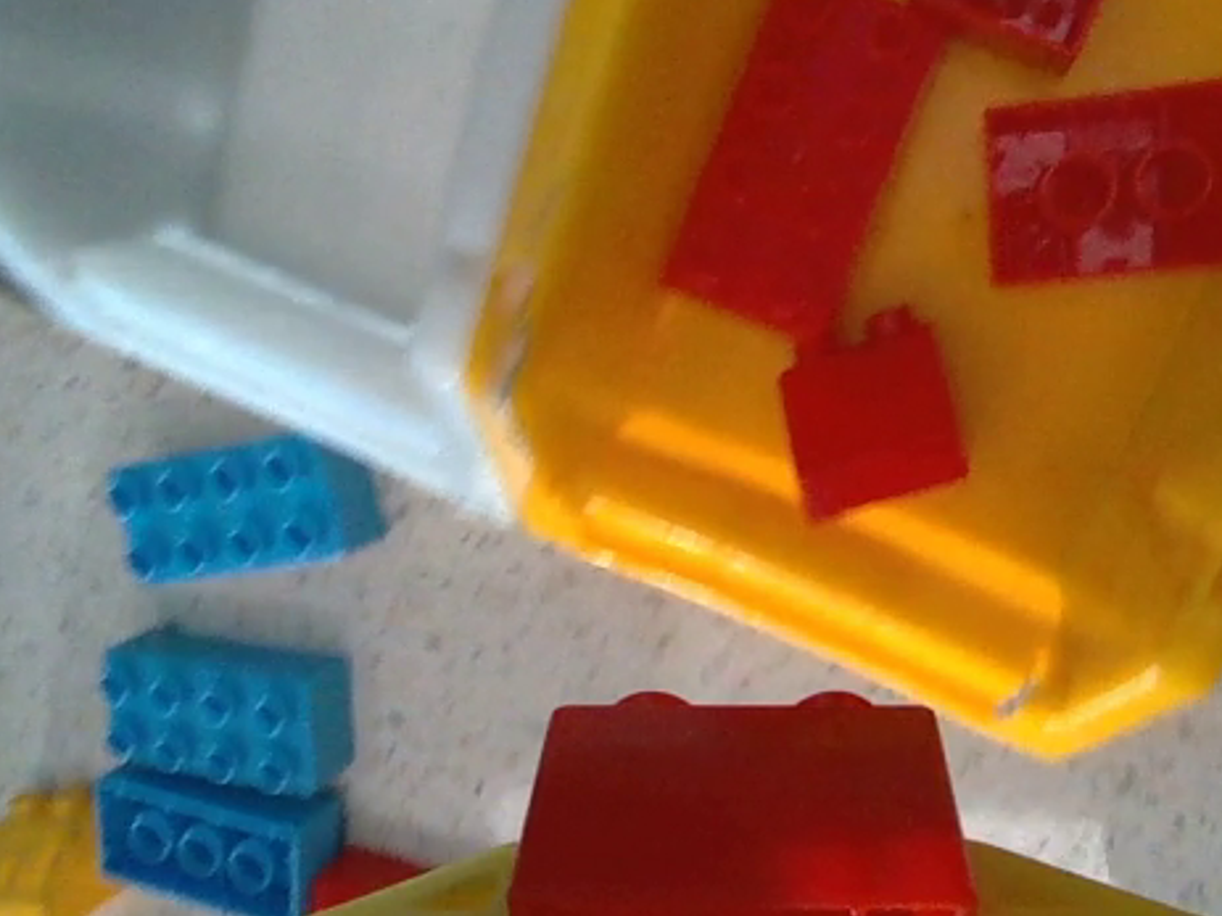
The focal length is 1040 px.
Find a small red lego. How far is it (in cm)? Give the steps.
Pixel: (872, 418)
Edges: (788, 432), (949, 390)
Size in pixels = √((949 − 788)² + (432 − 390)²) = 166 px
Physical size ≈ 3.2 cm
Depth = focal length × physical size ÷ size in pixels = 1040 × 3.2 ÷ 166 = 20.0 cm
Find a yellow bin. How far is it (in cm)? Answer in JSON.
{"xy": [1159, 421], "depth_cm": 19.4}
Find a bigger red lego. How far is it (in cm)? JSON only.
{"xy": [742, 896], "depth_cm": 7.4}
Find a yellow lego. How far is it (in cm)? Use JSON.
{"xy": [32, 883], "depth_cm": 28.9}
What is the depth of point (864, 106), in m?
0.193
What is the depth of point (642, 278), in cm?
20.0
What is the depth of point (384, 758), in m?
0.282
